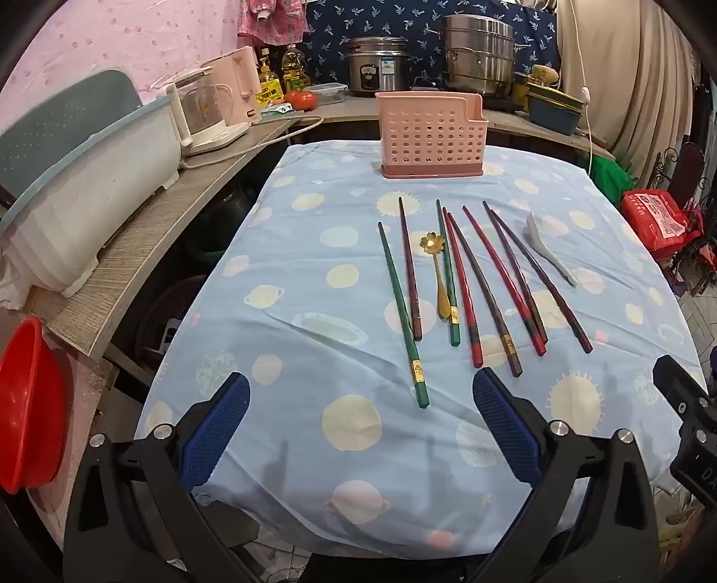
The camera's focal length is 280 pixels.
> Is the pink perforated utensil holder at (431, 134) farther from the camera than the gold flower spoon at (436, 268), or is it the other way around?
The pink perforated utensil holder.
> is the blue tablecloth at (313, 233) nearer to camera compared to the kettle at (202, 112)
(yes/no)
Yes.
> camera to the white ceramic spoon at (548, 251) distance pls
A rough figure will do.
28 centimetres.
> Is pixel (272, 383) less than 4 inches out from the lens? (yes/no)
No.
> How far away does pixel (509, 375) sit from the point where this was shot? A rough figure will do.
20 centimetres.
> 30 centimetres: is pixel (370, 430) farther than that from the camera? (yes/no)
No.
